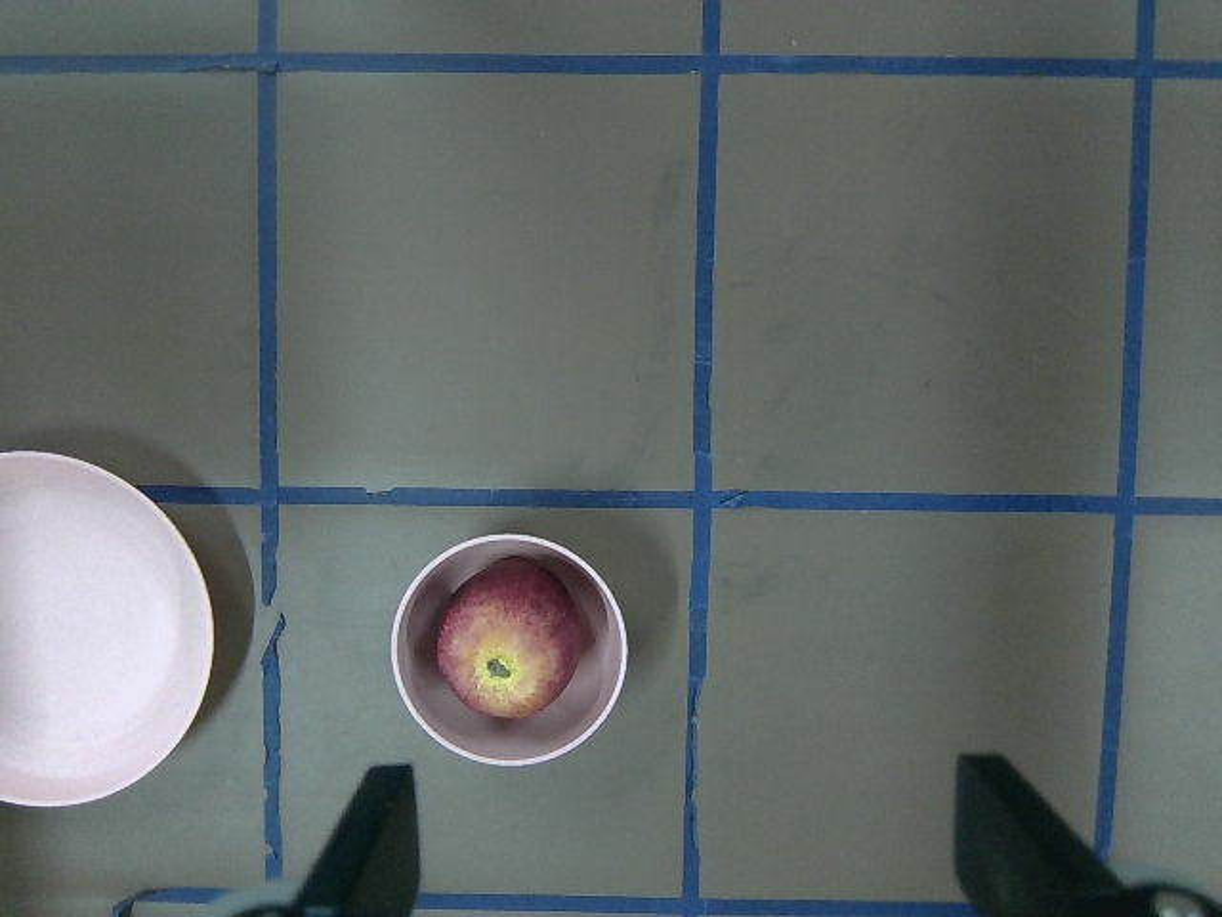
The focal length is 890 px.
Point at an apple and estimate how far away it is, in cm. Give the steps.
Position in the image: (508, 639)
Edges: (456, 694), (564, 586)
Apparent size = sqrt((564 - 456)^2 + (694 - 586)^2) = 153 px
Physical size: about 7.5 cm
Depth = focal length * physical size / apparent size = 890 * 7.5 / 153 = 43.6 cm
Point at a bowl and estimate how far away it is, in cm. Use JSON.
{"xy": [575, 717], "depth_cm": 47.5}
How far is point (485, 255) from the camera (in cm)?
48.8
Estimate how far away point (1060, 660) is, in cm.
49.8
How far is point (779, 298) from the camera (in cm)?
48.8
